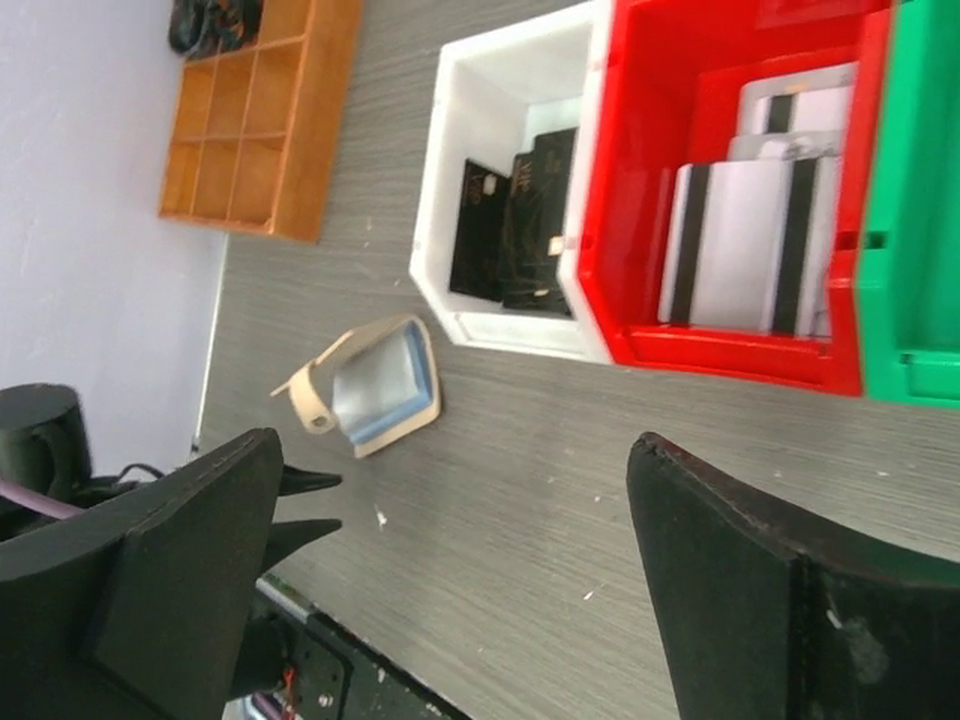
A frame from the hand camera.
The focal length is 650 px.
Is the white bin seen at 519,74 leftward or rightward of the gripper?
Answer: Right.
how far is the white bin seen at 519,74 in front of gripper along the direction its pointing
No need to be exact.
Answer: 31cm.
